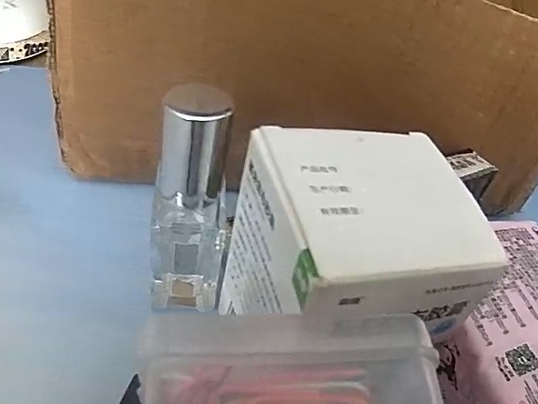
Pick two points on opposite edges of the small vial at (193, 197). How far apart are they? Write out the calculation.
Real span ≈ 2.0 cm
Opposite edges: (155, 195), (224, 199)
Span in the image = √((224 - 155)² + (199 - 195)²) = 69 px
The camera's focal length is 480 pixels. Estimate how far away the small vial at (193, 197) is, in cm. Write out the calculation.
Distance from the camera = focal length · real span / span in the image = 480 · 2.0 / 69 = 13.9 cm
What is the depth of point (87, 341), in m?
0.146
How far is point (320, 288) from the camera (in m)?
0.082
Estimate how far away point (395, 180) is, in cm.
10.2
